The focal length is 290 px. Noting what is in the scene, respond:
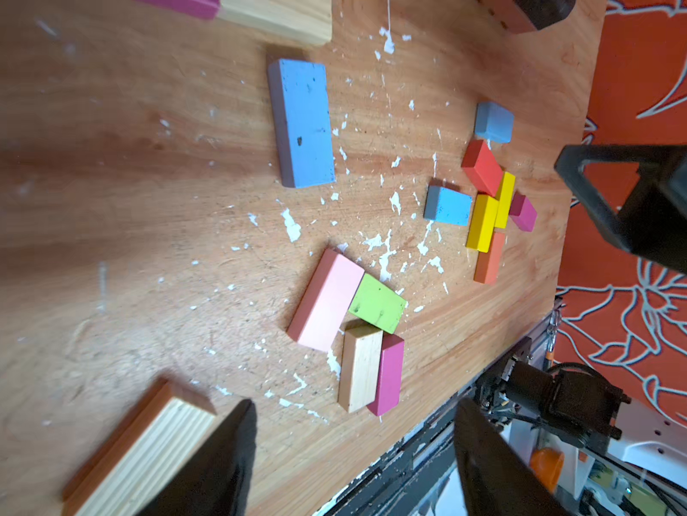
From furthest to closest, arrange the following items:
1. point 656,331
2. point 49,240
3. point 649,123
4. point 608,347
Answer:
point 608,347 > point 656,331 > point 649,123 > point 49,240

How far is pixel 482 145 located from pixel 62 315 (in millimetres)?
317

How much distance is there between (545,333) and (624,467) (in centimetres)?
27.3

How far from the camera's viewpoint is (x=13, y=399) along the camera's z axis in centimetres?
11.7

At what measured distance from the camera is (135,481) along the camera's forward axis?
143mm

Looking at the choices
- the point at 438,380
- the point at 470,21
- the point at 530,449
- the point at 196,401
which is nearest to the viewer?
the point at 196,401

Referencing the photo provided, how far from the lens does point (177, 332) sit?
150mm

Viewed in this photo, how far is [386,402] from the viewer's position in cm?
25.5

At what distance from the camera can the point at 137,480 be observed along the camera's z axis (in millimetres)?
143

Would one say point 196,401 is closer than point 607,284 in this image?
Yes

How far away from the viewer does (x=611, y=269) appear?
0.582 m

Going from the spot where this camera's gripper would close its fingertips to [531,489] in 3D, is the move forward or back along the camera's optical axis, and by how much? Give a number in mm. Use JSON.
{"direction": "back", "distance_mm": 35}

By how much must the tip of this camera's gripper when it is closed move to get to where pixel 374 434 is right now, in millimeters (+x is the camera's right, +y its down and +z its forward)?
(26, 109, 183)

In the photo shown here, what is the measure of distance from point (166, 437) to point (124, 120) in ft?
0.450

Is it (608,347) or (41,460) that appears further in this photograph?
(608,347)

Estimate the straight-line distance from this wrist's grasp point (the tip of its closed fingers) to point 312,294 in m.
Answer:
0.099

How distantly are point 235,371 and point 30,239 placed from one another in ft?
0.350

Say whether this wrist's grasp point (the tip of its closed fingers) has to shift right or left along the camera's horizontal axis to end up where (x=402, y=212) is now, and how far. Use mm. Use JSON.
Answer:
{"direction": "right", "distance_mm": 46}

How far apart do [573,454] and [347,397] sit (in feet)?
2.913

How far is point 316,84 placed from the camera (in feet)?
0.506

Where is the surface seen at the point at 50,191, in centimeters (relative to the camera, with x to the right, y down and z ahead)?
(-10.9, -2.3, 11.1)

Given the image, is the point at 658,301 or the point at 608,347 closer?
the point at 658,301

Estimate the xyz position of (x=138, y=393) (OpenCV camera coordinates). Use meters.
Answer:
(-0.099, 0.061, 0.146)

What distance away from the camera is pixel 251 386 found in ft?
0.599

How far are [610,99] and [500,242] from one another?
481mm

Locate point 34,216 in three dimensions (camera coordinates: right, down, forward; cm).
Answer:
(-11.3, -1.4, 11.0)

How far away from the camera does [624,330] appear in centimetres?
58.5
